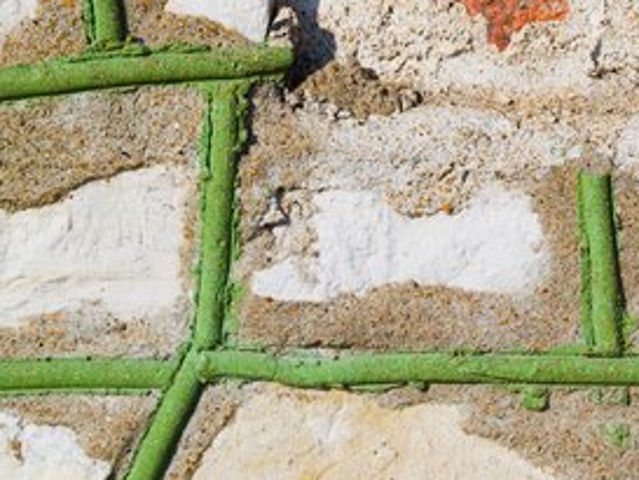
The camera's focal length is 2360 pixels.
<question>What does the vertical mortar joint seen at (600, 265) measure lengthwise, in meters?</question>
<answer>My estimate is 0.095m.</answer>
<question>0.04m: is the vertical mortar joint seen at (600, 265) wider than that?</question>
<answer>No</answer>
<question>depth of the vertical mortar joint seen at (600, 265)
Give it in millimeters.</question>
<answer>Around 1217mm.</answer>
